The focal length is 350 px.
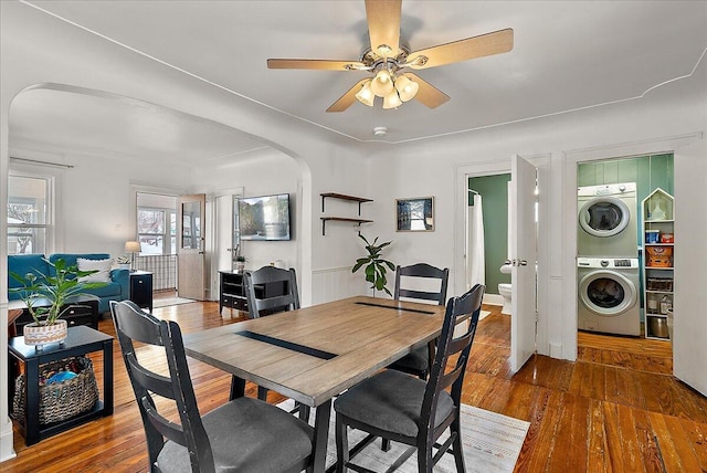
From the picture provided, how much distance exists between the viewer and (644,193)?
429 cm

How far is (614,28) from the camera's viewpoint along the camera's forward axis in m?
1.91

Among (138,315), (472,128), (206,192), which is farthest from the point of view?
(206,192)

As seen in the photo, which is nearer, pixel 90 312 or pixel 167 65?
pixel 167 65

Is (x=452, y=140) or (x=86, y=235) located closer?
(x=452, y=140)

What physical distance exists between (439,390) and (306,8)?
73.6 inches

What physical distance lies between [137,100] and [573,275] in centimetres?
402

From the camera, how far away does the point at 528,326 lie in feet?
11.3

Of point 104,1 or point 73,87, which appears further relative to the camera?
point 73,87

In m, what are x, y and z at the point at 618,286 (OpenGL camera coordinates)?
(3.19, -0.61, -4.23)

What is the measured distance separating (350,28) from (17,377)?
3126mm

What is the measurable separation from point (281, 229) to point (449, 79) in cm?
355

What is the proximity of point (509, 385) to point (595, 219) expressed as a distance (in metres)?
2.74

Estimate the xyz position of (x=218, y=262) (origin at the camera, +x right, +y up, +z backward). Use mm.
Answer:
(-2463, -472, -6383)

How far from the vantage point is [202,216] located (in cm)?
639

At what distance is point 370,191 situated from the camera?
4.85m

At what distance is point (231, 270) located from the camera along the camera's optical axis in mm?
6023

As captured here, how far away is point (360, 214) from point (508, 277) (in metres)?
2.98

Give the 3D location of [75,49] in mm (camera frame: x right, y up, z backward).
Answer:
(-1651, 1113, -2084)

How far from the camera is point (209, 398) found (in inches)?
102

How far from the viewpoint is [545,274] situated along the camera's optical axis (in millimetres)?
3602

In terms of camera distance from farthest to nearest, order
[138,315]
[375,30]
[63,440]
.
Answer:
[63,440] > [375,30] > [138,315]

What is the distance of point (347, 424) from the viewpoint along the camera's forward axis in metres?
1.53
